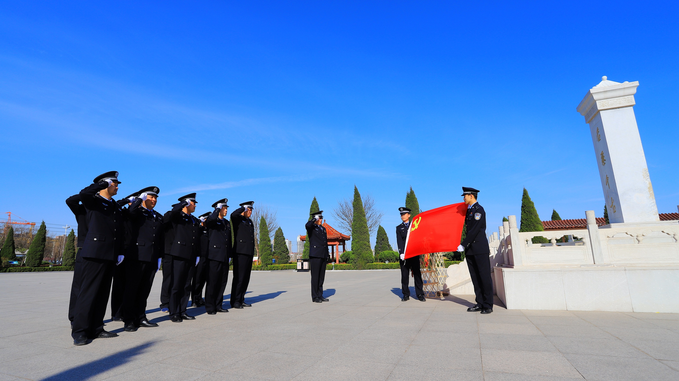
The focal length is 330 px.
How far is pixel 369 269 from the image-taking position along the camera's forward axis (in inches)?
949

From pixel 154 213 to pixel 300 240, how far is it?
35343 millimetres

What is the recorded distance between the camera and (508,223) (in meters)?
6.57

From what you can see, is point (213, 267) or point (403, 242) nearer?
point (213, 267)

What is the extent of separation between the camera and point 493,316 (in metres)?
5.08

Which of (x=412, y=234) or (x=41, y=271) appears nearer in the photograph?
(x=412, y=234)

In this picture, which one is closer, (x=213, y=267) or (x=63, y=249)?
(x=213, y=267)

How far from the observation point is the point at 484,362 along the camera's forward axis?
2.86 metres

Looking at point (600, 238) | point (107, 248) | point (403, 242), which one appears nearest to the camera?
point (107, 248)

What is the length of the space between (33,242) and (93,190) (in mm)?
39706

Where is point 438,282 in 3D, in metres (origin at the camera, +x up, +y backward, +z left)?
(-2.18, -7.75, -2.35)

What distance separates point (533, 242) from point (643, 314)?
43.6 feet

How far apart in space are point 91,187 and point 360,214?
2290 cm

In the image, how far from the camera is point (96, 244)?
4.02 m

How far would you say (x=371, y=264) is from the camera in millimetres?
24078

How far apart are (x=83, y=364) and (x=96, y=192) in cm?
197

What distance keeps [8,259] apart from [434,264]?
44.4 metres

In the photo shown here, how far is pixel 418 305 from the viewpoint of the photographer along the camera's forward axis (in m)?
6.42

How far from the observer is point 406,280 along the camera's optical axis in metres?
7.27

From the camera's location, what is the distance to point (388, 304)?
259 inches

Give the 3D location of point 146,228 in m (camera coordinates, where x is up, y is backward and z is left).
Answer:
(-0.58, -5.05, 2.97)

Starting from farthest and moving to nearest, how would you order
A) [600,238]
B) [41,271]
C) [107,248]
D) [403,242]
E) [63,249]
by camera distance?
[63,249], [41,271], [403,242], [600,238], [107,248]

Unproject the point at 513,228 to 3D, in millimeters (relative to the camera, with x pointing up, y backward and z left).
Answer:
(-722, -6160, -3270)
